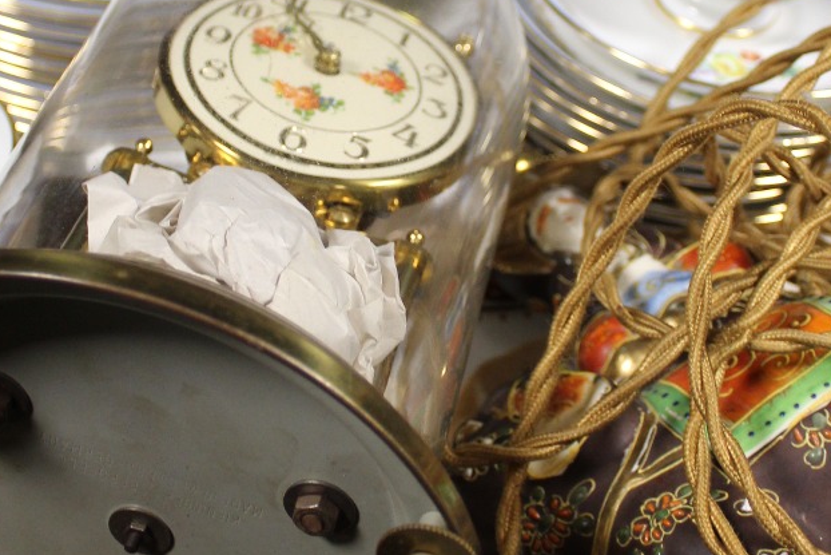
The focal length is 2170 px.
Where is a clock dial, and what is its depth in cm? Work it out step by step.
Pixel: (319, 84)
Endpoints: (167, 52), (474, 117)
Size in the image = √((474 - 167)² + (117 - 52)²) = 314 px
Real size ≈ 9.2 cm
Depth = focal length · real size / size in the image = 2170 · 9.2 / 314 = 63.6 cm
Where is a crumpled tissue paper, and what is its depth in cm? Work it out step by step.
Pixel: (257, 253)
Endpoints: (88, 181), (405, 317)
Size in the image = √((405 - 88)² + (317 - 181)²) = 345 px
Real size ≈ 8.9 cm
Depth = focal length · real size / size in the image = 2170 · 8.9 / 345 = 56.0 cm
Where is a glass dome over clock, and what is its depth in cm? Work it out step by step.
Pixel: (307, 94)
Endpoints: (95, 34), (515, 154)
Size in the image = √((515 - 95)² + (154 - 34)²) = 437 px
Real size ≈ 13.3 cm
Depth = focal length · real size / size in the image = 2170 · 13.3 / 437 = 66.0 cm
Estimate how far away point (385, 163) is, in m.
0.615
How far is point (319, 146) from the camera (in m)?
0.614
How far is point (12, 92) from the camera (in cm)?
77.6
